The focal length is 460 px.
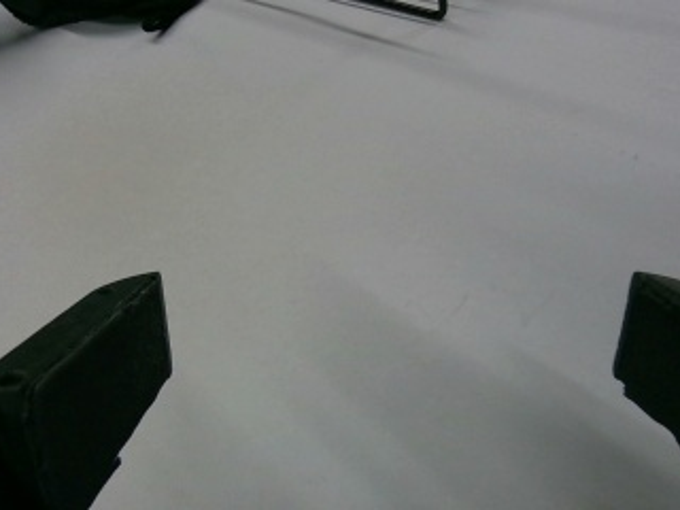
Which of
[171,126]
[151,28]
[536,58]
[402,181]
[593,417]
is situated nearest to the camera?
[593,417]

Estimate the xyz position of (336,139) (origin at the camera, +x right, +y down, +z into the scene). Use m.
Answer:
(-0.001, -0.050, 0.201)

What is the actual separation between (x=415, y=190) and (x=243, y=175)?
0.08m

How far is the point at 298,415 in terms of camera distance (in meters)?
0.13

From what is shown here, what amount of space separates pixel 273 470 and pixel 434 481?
44 millimetres

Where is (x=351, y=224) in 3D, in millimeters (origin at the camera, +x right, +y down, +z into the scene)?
(4, -11, 171)

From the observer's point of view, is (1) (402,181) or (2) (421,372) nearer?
(2) (421,372)

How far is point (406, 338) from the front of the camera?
0.14 meters

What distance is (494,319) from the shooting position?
0.447 feet

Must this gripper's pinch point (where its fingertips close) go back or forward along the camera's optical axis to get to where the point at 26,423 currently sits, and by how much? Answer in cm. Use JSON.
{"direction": "back", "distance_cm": 5.6}

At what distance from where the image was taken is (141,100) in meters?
0.26

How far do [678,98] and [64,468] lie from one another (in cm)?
21.3

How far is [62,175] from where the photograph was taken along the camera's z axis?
236 millimetres

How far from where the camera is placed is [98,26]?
1.096 ft

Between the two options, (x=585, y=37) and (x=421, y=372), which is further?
(x=585, y=37)

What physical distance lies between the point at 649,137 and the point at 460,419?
12.3 centimetres

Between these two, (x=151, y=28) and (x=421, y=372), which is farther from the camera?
(x=151, y=28)

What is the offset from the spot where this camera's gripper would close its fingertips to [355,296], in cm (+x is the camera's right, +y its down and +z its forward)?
(-0.5, 0.5, 4.1)

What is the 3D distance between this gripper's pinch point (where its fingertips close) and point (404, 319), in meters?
0.04

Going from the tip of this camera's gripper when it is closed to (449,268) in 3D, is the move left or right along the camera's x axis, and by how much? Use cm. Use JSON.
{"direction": "right", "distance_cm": 2.5}

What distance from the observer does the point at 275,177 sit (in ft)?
0.64

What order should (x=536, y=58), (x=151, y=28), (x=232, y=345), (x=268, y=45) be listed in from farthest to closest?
1. (x=151, y=28)
2. (x=268, y=45)
3. (x=536, y=58)
4. (x=232, y=345)

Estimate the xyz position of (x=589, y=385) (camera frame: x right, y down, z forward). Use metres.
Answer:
(0.066, 0.034, 0.119)

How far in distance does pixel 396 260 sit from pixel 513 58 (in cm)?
11.7

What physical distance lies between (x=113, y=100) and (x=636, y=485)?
294 millimetres

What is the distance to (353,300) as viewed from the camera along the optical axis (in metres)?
0.15

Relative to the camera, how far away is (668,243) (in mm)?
137
